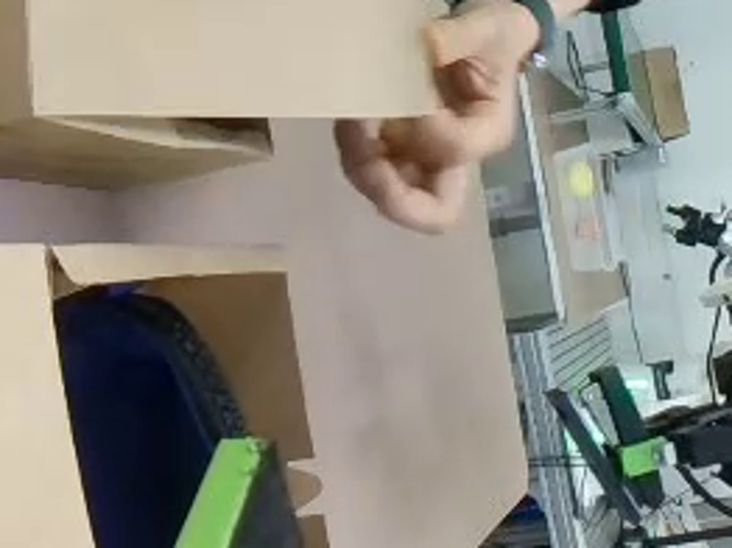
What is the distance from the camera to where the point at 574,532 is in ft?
6.569

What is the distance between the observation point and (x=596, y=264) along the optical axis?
2.192 m

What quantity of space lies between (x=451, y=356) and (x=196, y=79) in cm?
61.5

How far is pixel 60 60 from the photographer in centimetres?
34.3

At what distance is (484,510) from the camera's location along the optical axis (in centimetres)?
99.7

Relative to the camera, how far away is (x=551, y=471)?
2.012 meters

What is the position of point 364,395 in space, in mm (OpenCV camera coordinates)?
(-3, 93, 778)

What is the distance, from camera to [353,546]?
71.5cm

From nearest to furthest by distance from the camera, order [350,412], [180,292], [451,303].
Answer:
[180,292], [350,412], [451,303]

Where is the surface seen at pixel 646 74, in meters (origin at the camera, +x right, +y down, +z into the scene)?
(0.683, -0.489, 2.381)

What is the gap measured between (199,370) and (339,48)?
167 millimetres

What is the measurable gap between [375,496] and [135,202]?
13.25 inches

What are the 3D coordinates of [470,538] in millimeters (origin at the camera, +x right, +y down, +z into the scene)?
(94, 254, 950)

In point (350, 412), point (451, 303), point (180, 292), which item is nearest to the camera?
point (180, 292)

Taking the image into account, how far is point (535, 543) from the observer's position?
242.4 centimetres

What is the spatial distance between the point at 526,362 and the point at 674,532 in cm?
88.8

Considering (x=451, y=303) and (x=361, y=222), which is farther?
(x=451, y=303)

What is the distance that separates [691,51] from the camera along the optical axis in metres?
3.138

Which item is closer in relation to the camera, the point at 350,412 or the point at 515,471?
the point at 350,412

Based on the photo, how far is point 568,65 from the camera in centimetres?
221.0

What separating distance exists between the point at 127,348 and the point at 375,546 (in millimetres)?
399

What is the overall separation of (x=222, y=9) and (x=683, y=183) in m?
2.944

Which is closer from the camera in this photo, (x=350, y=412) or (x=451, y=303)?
(x=350, y=412)
